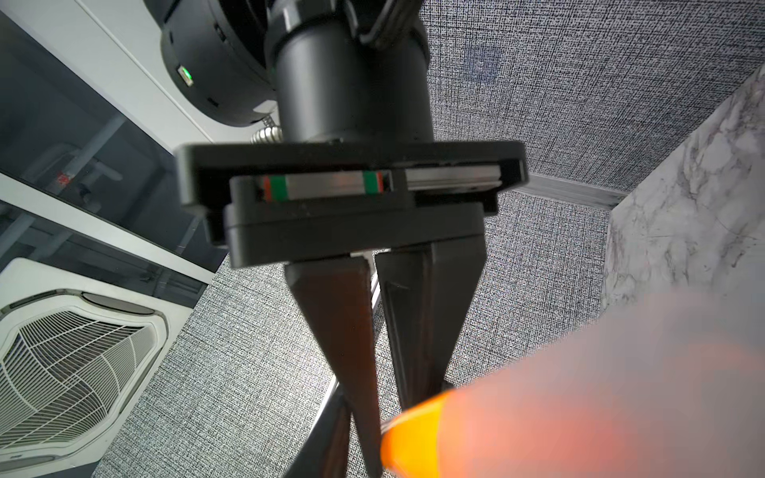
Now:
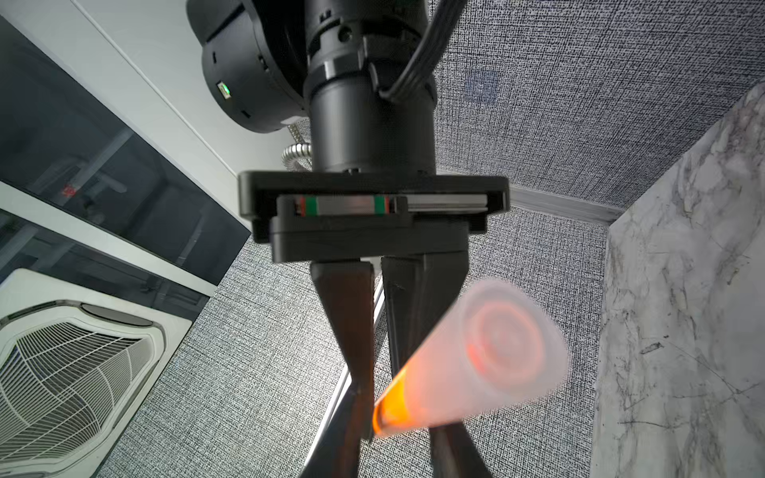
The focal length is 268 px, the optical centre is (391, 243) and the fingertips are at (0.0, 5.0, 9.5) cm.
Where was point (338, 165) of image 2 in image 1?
[313, 137]
